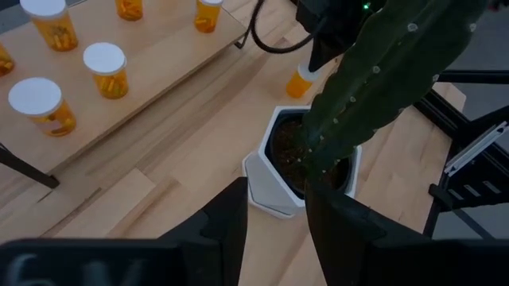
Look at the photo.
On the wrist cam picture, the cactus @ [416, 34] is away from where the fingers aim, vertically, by 6.6 centimetres up.
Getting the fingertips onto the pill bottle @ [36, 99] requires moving 24.1 centimetres left, 0.9 centimetres up and 16.9 centimetres forward.
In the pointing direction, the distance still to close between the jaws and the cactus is 7.1 centimetres.
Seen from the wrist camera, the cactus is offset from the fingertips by 8.6 centimetres right.
